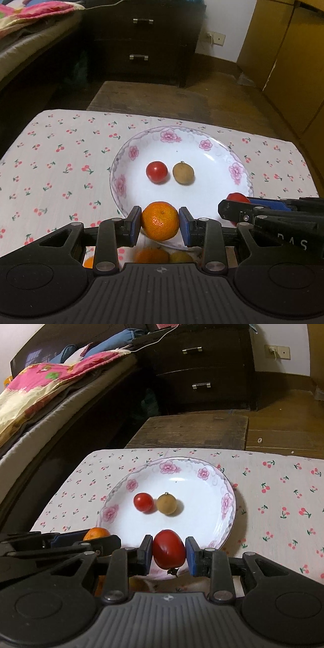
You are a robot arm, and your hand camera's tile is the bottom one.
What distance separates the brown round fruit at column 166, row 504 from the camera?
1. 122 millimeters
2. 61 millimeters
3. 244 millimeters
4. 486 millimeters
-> 3
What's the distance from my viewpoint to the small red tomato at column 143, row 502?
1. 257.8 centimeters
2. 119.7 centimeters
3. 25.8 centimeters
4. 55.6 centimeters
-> 3
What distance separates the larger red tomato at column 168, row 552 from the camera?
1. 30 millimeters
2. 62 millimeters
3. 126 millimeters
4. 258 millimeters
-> 3
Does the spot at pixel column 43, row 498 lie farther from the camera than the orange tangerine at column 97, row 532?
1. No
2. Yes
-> 2
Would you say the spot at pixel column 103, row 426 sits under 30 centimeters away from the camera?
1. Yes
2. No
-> 2
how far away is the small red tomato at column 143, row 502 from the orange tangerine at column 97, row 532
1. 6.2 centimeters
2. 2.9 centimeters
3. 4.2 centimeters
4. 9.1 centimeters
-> 4
